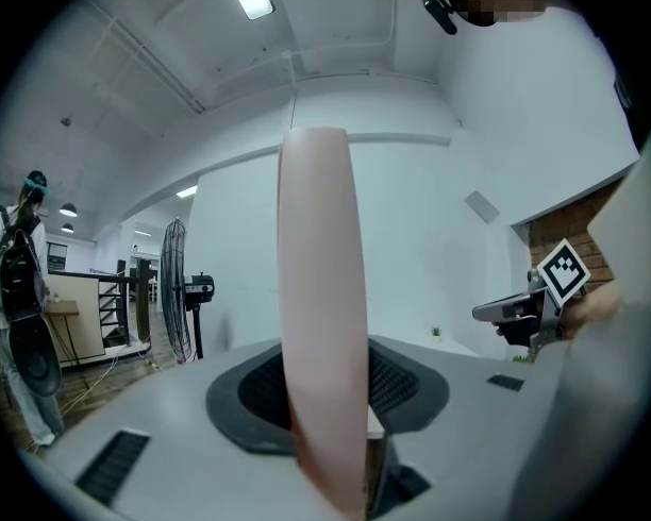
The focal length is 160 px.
(1) What's the camera's distance to the surface at [305, 252]? A rough figure will do.
Solution: 9 centimeters
(2) Estimate depth: the spot at [322, 307]. A rough figure will do.
Solution: 8 centimeters
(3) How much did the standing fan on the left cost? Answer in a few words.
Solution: Can't tell from the photo.
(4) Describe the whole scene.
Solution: This is a wide-angle view of a bright indoor room with white walls, with a tall smooth object in the centre in front of a pale table. On the right, a hand holds a device with a square black-and-white marker on it. On the left there is a standing fan, and a person with a dark bag or pack stands near the edge.
(5) Check whether the distance from the camera to the surface at [322, 175] exceeds 20 centimeters. (Y/N)
Solution: N
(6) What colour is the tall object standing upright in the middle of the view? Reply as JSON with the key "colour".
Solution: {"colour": "pink"}
